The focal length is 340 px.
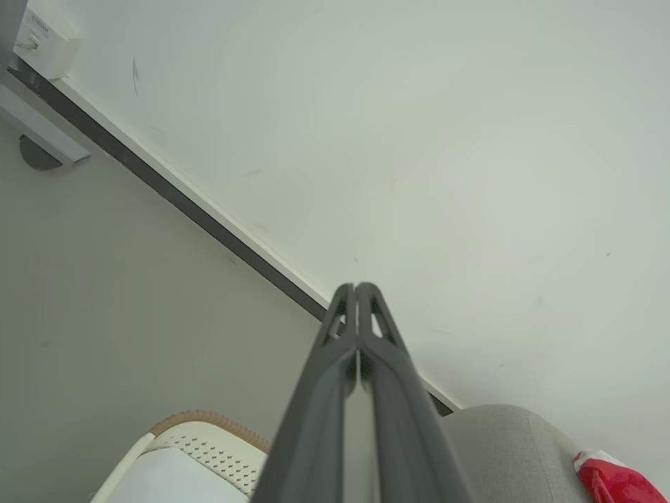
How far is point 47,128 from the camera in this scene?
1.801 ft

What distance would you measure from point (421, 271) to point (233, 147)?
18.11 inches

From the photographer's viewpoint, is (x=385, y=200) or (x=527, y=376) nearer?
(x=385, y=200)

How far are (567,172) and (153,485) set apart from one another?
30.56 inches

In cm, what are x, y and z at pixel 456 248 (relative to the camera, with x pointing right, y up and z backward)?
(25.2, 0.6, -69.7)

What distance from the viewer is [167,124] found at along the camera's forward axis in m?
0.660

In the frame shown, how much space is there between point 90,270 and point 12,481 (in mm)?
295

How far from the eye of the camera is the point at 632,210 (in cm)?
60.0

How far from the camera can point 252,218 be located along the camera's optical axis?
2.421ft

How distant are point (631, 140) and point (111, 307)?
35.08 inches

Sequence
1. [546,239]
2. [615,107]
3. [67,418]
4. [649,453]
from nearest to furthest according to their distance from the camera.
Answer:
1. [67,418]
2. [615,107]
3. [546,239]
4. [649,453]

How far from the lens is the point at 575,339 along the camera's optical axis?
767mm

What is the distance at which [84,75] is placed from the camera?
0.635 meters

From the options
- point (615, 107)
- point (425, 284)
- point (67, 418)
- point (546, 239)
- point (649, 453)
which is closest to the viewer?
point (67, 418)

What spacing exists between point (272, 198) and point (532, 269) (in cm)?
56.1

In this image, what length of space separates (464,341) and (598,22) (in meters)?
0.664

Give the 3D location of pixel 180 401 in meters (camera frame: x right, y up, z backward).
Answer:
(-0.236, -0.229, -0.514)

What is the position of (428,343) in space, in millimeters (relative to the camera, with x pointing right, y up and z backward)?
(237, -233, -843)

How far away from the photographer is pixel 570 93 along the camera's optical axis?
1.732 ft

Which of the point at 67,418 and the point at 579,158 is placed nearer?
the point at 67,418

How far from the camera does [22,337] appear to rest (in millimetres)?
427

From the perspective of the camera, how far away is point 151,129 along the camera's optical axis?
669 millimetres

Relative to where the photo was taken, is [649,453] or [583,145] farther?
[649,453]
